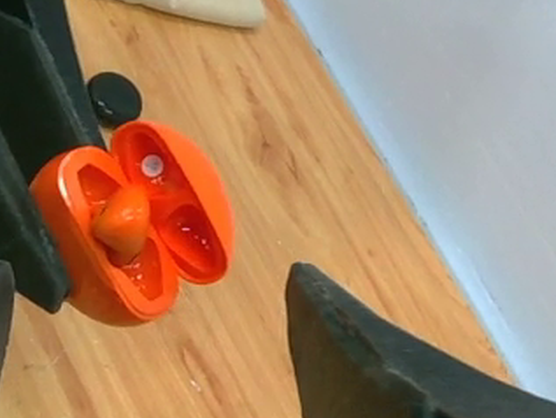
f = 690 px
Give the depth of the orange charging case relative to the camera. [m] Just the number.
0.168
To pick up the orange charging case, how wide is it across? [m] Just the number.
0.045
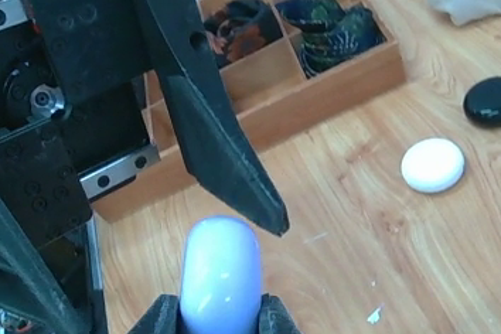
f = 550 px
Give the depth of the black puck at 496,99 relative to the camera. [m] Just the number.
0.453
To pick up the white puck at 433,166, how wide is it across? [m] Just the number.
0.049
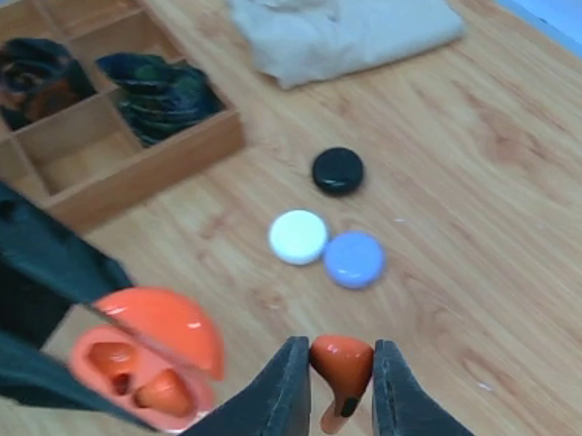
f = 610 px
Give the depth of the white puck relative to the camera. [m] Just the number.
0.506
